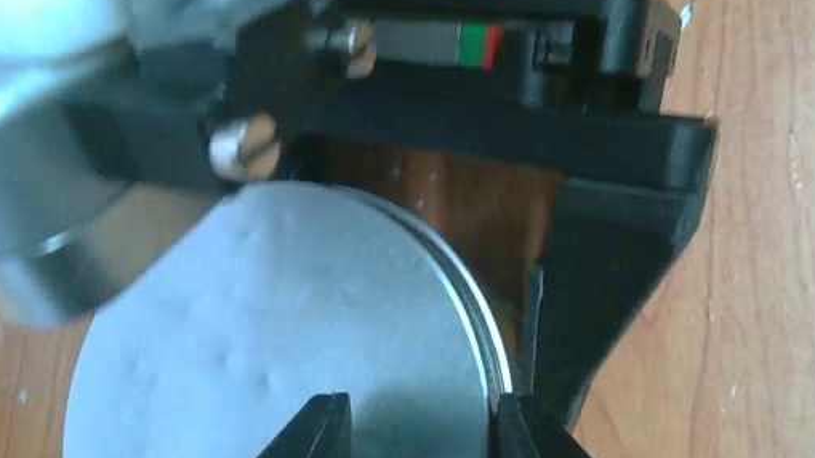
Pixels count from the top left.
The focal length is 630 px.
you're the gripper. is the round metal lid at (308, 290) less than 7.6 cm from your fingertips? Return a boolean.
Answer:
true
